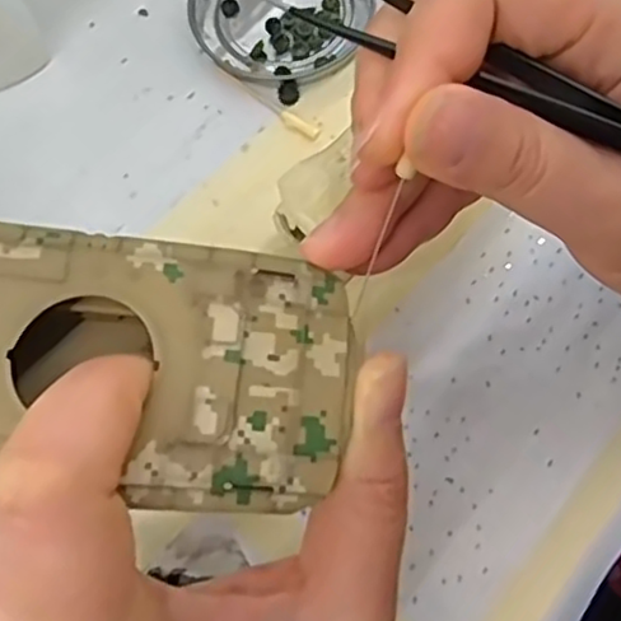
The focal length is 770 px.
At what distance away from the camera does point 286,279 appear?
0.547ft

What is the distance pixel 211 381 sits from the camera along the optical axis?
0.159 m

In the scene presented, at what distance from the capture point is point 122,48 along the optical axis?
334 millimetres

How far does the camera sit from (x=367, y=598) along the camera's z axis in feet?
0.556

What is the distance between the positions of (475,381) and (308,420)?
13.4 cm

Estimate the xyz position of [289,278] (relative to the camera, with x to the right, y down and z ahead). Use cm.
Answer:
(-0.4, -0.8, 16.7)

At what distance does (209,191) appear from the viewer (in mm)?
314

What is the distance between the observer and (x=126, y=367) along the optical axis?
0.153 m

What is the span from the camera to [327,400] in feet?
0.542

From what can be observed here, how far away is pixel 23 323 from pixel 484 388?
0.173 meters

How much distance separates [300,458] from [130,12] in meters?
0.252

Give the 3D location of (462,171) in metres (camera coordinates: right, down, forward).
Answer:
(0.030, -0.028, 0.149)

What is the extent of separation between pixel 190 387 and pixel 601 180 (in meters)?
0.092

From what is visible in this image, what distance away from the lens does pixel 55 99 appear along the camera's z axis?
1.083ft

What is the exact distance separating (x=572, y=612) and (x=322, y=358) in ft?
0.531

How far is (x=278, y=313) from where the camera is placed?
165mm

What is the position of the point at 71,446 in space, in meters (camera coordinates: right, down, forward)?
(-0.037, 0.020, 0.136)
